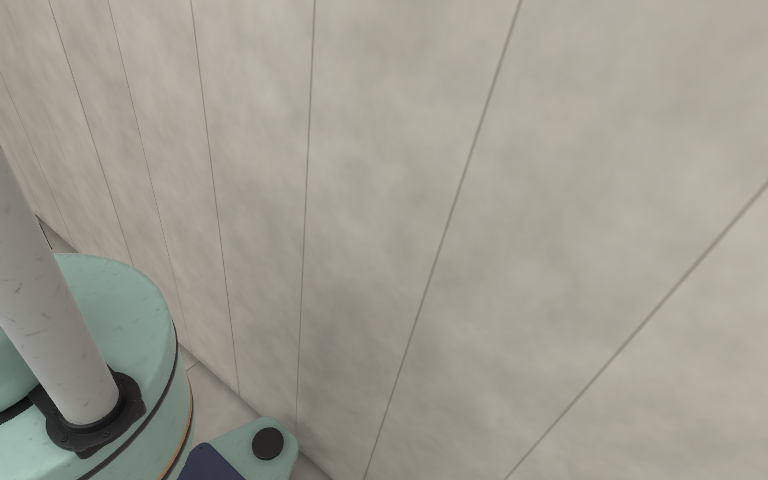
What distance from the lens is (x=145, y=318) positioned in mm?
572

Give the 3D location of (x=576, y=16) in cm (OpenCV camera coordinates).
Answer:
(20.2, -23.5, 45.0)

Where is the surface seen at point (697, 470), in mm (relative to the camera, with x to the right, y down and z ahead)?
(458, 337, 626)

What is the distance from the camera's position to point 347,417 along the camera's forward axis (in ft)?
4.035

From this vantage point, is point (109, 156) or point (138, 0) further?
point (109, 156)

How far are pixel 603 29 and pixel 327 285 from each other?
0.710 m

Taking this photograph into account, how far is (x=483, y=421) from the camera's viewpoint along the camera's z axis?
2.849ft

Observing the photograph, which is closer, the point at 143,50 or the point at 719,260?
the point at 719,260

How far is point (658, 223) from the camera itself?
0.499 metres

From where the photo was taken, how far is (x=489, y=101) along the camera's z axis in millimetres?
548

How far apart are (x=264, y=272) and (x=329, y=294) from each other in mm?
230

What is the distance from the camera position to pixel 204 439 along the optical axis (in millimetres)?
1578

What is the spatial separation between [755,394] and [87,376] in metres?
0.750

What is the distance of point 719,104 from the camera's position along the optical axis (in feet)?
1.363

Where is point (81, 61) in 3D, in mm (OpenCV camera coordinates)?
(-813, -480, 1152)

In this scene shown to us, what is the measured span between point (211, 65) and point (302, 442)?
1285 mm

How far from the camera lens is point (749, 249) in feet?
1.502

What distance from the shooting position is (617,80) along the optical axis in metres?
0.455

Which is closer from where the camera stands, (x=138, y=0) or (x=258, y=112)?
(x=258, y=112)

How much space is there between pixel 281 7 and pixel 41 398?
2.012 ft

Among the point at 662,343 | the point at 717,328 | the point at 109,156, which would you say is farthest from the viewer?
the point at 109,156

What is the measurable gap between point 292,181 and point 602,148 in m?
0.571

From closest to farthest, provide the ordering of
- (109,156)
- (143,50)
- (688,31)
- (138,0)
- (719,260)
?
(688,31)
(719,260)
(138,0)
(143,50)
(109,156)
